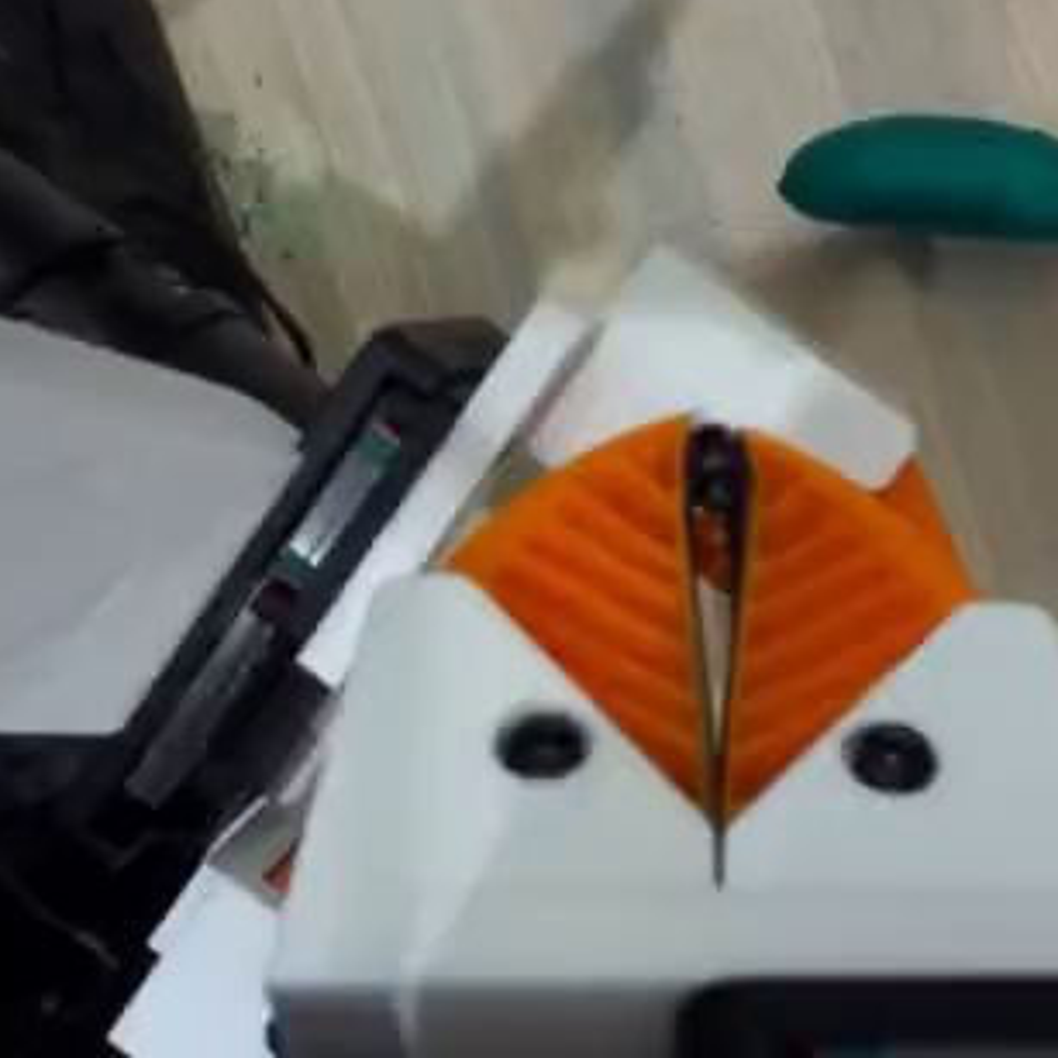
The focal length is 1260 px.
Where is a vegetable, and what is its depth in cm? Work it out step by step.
Pixel: (956, 180)
Edge pixels: (947, 236), (958, 116)
Apparent size = sqrt((958 - 947)^2 + (236 - 116)^2) = 121 px
True size: about 3.2 cm
Distance from the camera = focal length * true size / apparent size = 1260 * 3.2 / 121 = 33.3 cm
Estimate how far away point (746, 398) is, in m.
0.210
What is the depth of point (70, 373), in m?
0.178
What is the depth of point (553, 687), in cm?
12.1
